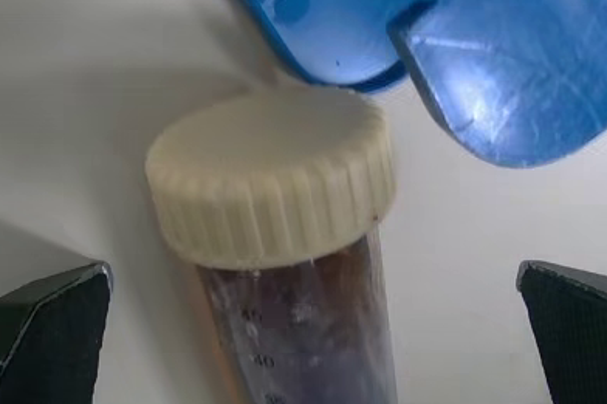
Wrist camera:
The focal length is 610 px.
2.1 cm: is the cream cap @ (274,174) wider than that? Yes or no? Yes
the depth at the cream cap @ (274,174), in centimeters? 8.2 cm
